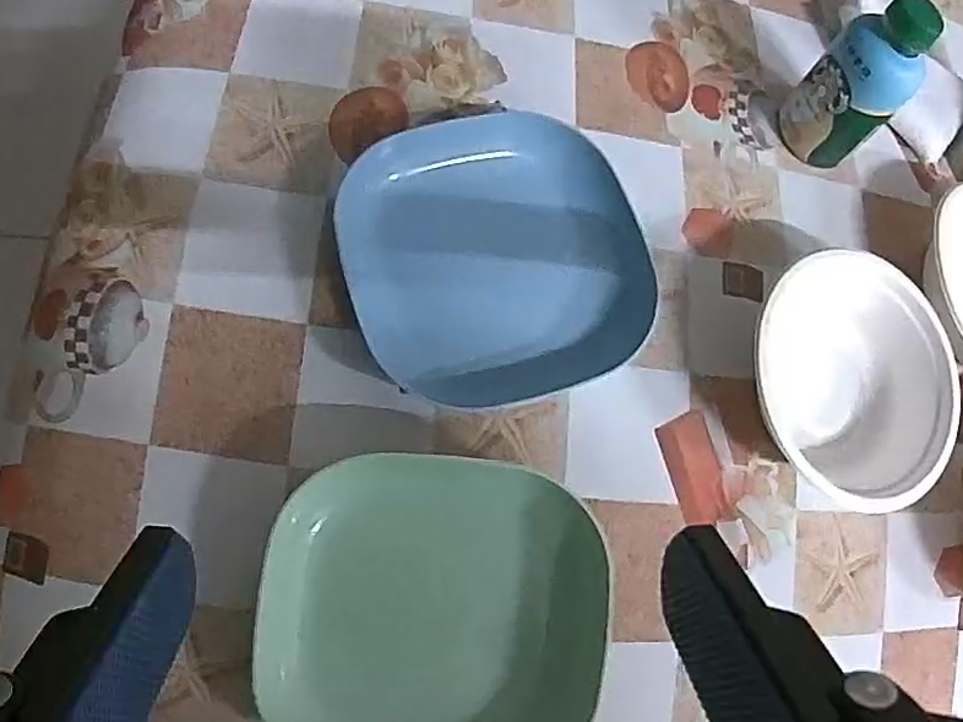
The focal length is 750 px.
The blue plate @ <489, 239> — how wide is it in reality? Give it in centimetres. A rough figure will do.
14 centimetres
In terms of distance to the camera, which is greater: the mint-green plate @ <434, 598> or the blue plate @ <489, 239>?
the blue plate
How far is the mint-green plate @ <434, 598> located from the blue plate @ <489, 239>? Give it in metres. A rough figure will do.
0.17 metres
